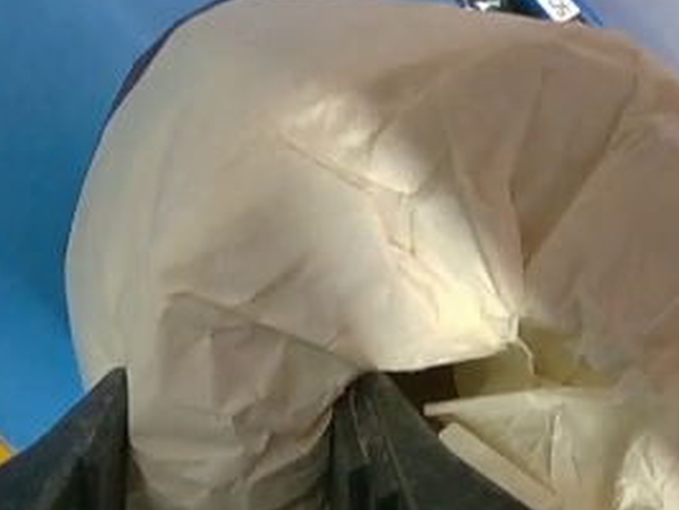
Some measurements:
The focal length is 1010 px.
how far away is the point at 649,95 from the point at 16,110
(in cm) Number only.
17.9
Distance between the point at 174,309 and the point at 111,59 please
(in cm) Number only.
17.1
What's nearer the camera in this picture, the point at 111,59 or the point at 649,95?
point at 649,95
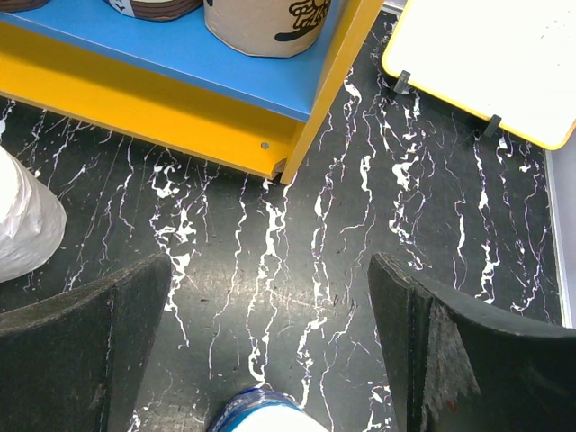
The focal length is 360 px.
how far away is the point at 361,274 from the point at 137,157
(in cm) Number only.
29.4
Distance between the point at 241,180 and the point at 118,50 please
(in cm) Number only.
18.6
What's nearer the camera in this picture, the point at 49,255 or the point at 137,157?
point at 49,255
